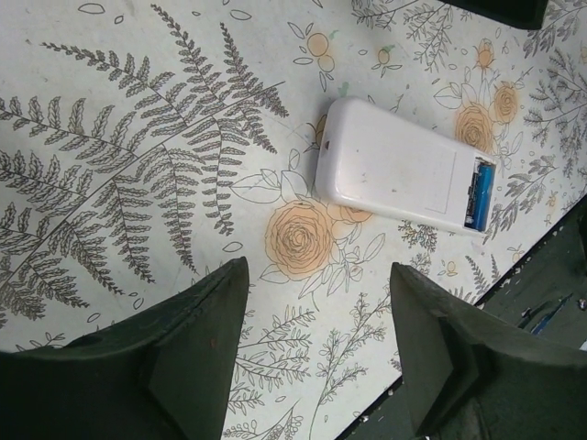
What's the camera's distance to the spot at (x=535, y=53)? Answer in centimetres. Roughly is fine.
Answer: about 28 centimetres
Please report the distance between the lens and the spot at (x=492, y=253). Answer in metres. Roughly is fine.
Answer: about 0.28 metres
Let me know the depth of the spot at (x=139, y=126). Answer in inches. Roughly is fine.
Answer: about 7 inches
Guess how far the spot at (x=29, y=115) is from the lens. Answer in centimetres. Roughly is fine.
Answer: about 15 centimetres
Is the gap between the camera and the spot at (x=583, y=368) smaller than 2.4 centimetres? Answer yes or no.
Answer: no
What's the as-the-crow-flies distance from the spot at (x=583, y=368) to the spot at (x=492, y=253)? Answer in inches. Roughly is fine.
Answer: about 10 inches
